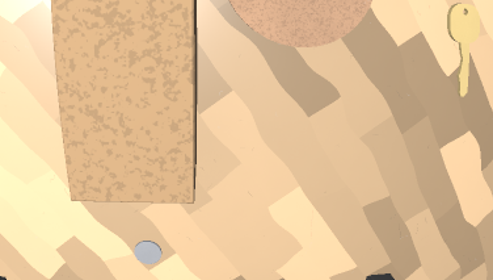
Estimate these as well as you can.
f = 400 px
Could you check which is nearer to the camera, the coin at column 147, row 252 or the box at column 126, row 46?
the box
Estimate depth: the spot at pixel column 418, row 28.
0.217m
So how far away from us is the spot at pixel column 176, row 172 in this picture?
0.168m
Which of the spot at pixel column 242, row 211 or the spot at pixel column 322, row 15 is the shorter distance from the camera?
the spot at pixel column 322, row 15
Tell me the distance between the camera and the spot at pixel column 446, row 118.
0.238m
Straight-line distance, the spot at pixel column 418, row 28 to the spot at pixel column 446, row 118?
0.061m
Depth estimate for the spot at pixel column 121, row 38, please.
0.147m
